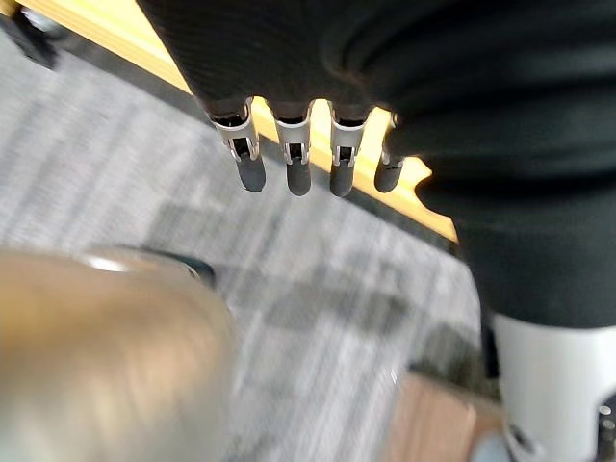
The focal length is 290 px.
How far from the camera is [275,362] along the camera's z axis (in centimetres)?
52.9

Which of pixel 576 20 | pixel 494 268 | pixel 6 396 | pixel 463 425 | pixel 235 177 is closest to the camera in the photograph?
pixel 576 20

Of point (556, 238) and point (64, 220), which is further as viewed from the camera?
point (64, 220)

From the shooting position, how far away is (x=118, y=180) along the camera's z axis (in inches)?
19.37

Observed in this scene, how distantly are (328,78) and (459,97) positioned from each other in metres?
0.032

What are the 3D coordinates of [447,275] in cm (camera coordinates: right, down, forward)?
(28.8, 7.7, 64.5)

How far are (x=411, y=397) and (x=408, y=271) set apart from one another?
24.2 centimetres

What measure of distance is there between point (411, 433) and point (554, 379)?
1.880 ft

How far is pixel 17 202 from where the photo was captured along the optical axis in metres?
0.456

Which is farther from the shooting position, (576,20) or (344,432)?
(344,432)

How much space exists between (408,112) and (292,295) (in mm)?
507

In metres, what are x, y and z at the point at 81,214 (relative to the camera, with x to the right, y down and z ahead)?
(-0.381, -0.044, 0.475)

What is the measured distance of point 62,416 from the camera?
0.464 ft

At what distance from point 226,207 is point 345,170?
418mm

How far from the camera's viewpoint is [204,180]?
0.526 meters

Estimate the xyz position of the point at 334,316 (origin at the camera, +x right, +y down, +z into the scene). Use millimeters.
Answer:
(35, 146, 567)

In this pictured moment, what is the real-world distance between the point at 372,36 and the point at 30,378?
19.6 cm

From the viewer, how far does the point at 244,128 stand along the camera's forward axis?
0.120 meters

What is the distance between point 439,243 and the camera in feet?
2.125

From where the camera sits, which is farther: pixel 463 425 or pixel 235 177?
pixel 235 177

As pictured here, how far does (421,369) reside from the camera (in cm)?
60.6

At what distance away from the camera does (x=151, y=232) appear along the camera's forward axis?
49.6 cm

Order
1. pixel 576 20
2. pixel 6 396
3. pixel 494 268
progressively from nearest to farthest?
pixel 576 20, pixel 494 268, pixel 6 396
